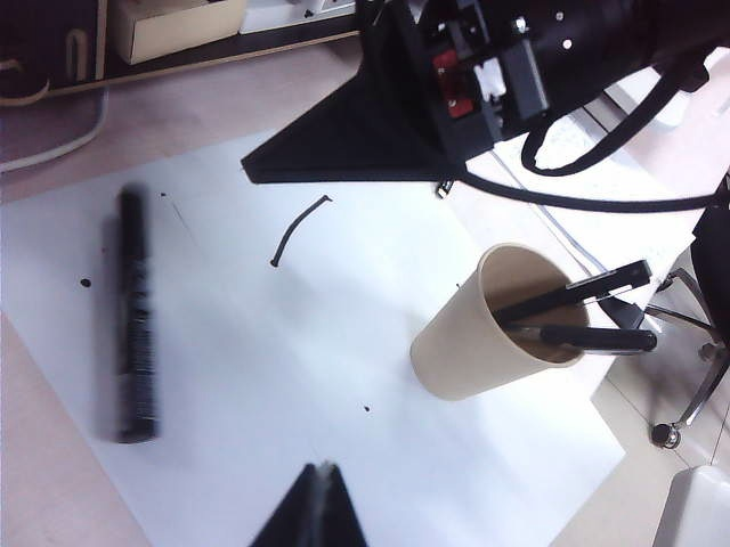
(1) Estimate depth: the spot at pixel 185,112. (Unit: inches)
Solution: About 14.4 inches.
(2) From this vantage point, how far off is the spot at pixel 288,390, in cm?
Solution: About 29.5 centimetres.
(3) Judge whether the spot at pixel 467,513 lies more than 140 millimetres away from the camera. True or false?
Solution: True.
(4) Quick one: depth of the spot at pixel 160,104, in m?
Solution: About 0.359 metres.
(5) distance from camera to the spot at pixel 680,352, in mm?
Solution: About 1854 millimetres.
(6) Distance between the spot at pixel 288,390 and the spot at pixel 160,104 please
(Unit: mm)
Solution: About 218 millimetres.
